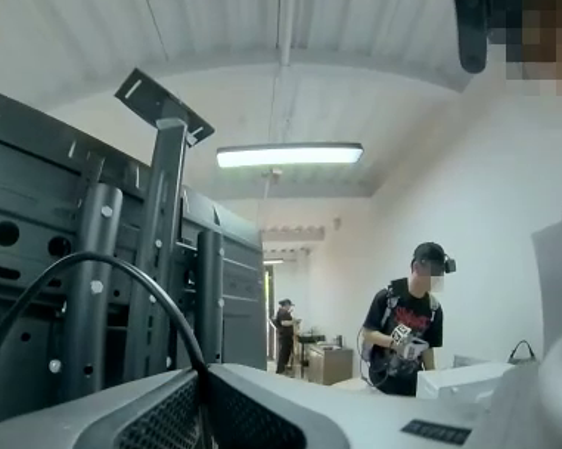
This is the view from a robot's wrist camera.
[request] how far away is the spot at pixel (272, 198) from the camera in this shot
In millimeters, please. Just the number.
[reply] 3282
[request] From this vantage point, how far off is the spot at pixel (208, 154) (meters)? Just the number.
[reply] 2.439
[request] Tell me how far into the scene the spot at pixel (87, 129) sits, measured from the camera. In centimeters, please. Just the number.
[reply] 151.9
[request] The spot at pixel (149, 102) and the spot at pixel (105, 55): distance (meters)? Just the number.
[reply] 1.398
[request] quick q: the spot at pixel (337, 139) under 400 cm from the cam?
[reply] Yes
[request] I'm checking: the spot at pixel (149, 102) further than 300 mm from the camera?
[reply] Yes
